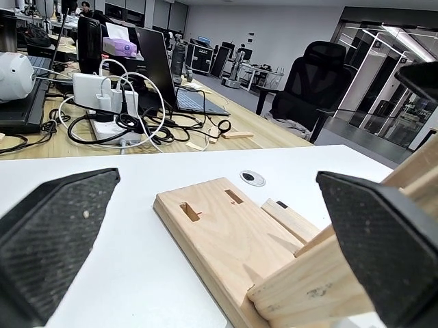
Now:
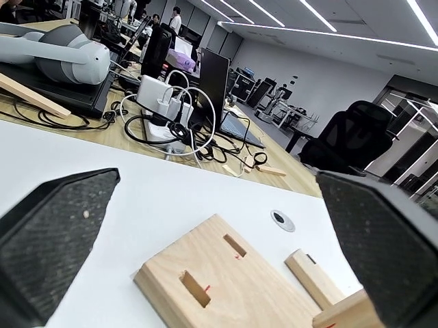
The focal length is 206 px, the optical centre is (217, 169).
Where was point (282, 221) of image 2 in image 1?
[252, 179]
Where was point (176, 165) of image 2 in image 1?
[134, 156]
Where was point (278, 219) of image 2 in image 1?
[248, 178]
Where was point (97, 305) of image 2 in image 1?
[66, 306]
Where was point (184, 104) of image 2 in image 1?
[126, 92]
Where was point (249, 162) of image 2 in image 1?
[214, 133]
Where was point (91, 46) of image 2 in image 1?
[3, 59]
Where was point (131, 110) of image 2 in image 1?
[75, 114]
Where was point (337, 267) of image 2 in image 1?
[310, 205]
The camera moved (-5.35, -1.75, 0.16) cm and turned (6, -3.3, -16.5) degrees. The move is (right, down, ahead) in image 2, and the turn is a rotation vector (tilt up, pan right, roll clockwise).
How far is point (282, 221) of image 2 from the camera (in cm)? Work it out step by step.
In image 1: (252, 179)
Lens distortion: small
Without the rotation = (252, 179) rotated by (-6, 3.3, 16.5) degrees = (257, 212)
Parallax in x = 257 − 282 = -25 px
Pixels from centre = 257 − 217 = 40 px
Depth = (focal length × move right − pixels from centre × move ahead) / parallax = (206 × (-5.35) − 40 × 0.16) / (-25) = (-1102.1 − 6.4) / (-25) = -1108.5 / (-25) = 44.3 cm
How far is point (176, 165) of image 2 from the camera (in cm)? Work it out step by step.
In image 1: (134, 156)
Lens distortion: small
Without the rotation = (134, 156) rotated by (-6, 3.3, 16.5) degrees = (152, 157)
Parallax in x = 152 − 176 = -24 px
Pixels from centre = 152 − 217 = -65 px
Depth = (focal length × move right − pixels from centre × move ahead) / parallax = (206 × (-5.35) − (-65) × 0.16) / (-24) = (-1102.1 − (-10.4)) / (-24) = -1091.7 / (-24) = 45.5 cm
